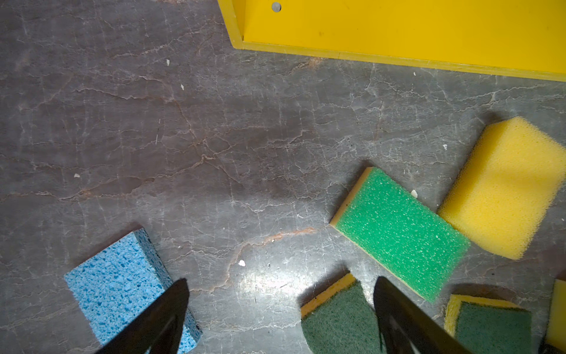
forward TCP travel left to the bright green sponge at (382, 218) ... 0.088 meters.
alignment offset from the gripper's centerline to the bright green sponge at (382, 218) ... Right by 0.096 meters / down by 0.030 meters.
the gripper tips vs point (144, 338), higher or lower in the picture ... Higher.
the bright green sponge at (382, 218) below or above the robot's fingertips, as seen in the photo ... Above.
